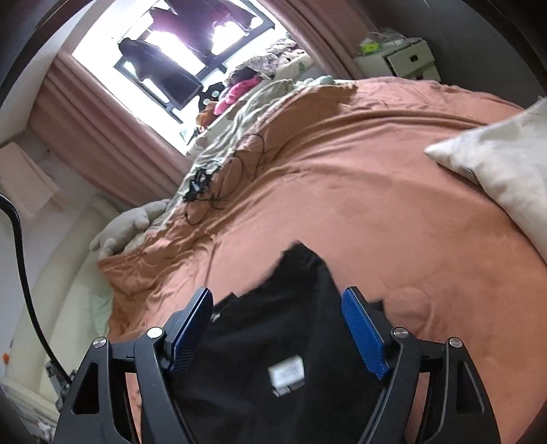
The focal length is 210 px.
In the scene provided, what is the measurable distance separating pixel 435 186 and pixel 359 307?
0.684 ft

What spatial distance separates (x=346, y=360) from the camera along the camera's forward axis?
158mm

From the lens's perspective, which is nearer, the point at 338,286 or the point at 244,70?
the point at 338,286

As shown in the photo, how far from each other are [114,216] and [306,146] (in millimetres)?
1696

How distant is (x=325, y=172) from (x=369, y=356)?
0.36m

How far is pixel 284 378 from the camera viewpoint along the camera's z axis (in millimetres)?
172

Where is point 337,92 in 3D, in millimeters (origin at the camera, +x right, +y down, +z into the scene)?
(195, -458, 546)

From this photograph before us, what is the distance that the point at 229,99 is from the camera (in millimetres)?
1299

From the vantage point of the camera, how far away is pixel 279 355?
197 millimetres

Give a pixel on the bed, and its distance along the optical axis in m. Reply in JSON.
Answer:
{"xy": [342, 212], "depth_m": 0.291}

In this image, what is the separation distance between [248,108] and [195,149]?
2.083 feet

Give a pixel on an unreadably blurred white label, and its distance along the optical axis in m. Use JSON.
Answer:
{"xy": [286, 373], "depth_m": 0.175}

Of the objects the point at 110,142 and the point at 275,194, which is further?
the point at 110,142

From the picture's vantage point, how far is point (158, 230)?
846 mm

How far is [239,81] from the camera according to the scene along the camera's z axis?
1.24m

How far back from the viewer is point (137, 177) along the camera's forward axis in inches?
51.79

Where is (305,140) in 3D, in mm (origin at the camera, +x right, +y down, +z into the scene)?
(78, -252, 523)

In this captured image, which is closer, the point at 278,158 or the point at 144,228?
the point at 278,158

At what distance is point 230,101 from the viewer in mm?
1297
